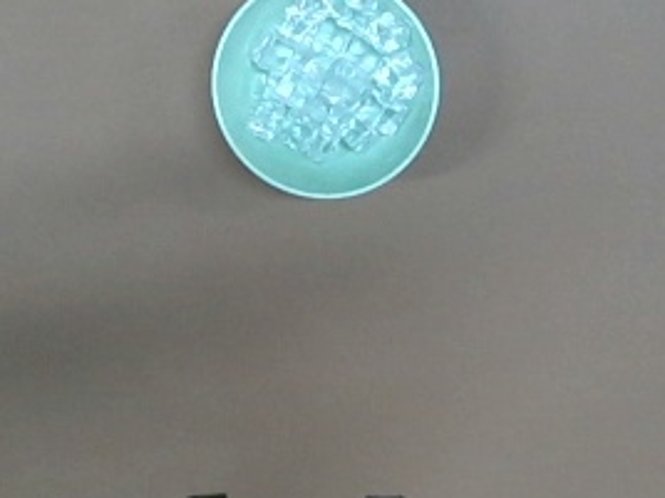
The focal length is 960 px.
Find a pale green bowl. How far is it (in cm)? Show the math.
Pixel: (343, 177)
Edges: (212, 84), (440, 84)
Apparent span = 440 - 212 = 228 px
Physical span: about 13.5 cm
Depth = focal length * physical span / apparent span = 960 * 13.5 / 228 = 56.8 cm
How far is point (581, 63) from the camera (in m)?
0.602
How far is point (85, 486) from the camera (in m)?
0.692
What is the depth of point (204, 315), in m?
0.656
